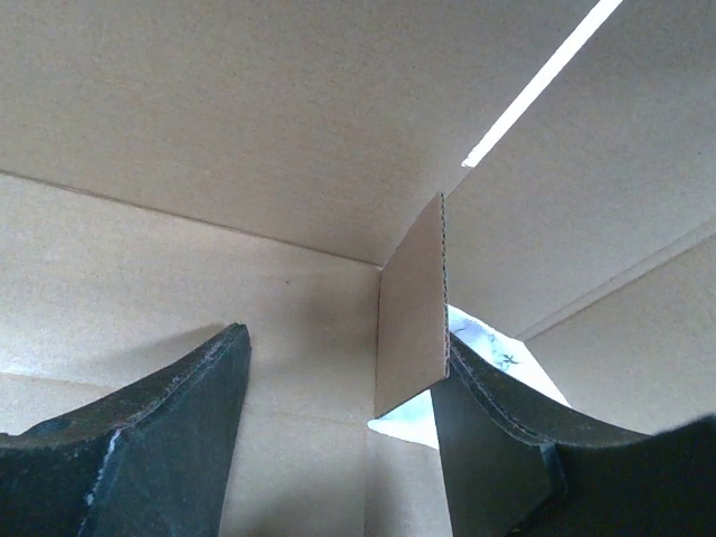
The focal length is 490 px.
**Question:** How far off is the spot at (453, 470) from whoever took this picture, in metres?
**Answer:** ~0.106 m.

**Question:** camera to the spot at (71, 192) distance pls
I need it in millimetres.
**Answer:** ~151 mm.

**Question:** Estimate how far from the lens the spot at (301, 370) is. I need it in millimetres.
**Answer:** ~159 mm.

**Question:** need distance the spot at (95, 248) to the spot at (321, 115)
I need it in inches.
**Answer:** ~3.3 in.

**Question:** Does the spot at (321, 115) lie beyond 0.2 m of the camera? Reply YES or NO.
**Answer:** NO.

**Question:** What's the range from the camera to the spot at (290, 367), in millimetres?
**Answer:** ~158 mm.

